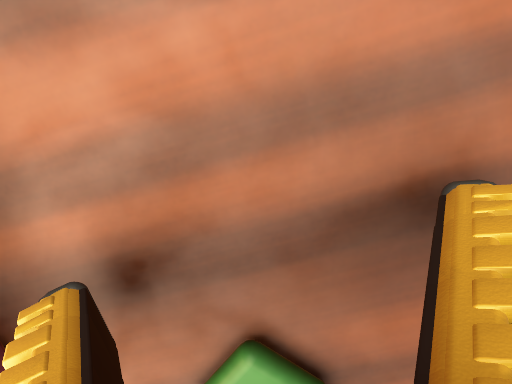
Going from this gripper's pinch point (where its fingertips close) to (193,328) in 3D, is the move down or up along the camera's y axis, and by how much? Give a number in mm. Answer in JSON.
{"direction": "down", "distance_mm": 26}

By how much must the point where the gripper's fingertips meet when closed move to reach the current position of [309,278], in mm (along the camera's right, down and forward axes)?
(16, 5, 20)

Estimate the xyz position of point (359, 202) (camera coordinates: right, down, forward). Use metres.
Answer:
(0.034, 0.003, 0.148)

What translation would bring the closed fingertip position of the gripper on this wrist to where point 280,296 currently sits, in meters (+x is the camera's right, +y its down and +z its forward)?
(0.006, 0.012, 0.023)

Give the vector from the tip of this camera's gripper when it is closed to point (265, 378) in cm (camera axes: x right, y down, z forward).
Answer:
(0.0, 4.1, 2.1)

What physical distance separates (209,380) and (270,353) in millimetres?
26

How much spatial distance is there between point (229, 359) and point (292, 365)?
23 millimetres

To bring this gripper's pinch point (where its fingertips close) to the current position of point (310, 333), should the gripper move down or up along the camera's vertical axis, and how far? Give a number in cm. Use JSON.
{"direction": "down", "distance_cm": 2.8}

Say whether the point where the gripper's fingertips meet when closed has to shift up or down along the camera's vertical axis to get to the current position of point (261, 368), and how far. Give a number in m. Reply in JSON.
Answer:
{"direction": "down", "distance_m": 0.037}

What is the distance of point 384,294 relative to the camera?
16.0cm

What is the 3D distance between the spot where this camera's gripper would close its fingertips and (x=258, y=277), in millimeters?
21

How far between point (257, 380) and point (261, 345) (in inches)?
0.47

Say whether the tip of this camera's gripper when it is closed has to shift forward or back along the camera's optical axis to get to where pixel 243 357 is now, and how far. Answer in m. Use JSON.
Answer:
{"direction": "forward", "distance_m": 0.020}

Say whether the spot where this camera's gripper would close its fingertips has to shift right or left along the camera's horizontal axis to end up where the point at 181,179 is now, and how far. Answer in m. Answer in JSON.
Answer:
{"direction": "left", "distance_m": 0.027}

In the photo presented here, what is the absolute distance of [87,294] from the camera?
0.438 ft

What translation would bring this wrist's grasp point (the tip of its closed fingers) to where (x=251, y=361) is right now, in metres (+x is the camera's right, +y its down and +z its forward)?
(-0.005, 0.035, 0.020)

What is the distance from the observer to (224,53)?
0.429ft

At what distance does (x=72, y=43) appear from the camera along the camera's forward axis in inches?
5.13

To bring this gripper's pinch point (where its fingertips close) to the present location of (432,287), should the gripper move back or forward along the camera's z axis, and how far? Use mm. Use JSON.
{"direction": "back", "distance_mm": 49}

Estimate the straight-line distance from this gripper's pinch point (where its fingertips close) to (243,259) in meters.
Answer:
0.02
